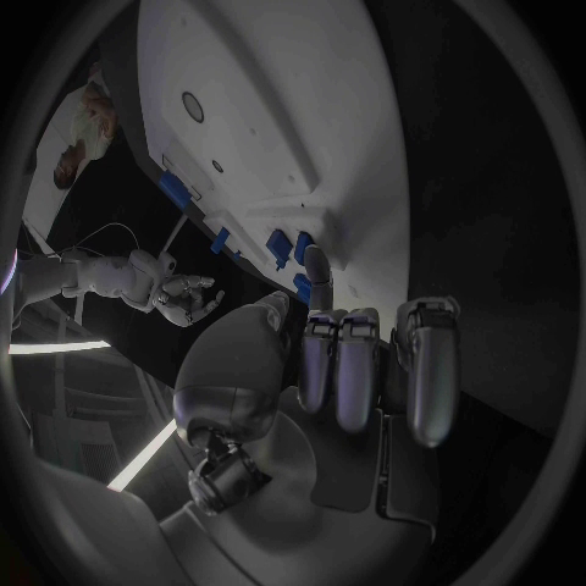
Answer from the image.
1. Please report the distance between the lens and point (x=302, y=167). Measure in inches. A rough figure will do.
3 inches
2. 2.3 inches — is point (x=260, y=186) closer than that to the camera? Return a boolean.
false
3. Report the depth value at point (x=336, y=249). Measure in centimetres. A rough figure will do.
12 centimetres
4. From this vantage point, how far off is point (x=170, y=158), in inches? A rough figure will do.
5 inches
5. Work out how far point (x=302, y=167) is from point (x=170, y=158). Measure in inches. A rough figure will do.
7 inches
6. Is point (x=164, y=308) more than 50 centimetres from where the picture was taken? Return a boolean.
false
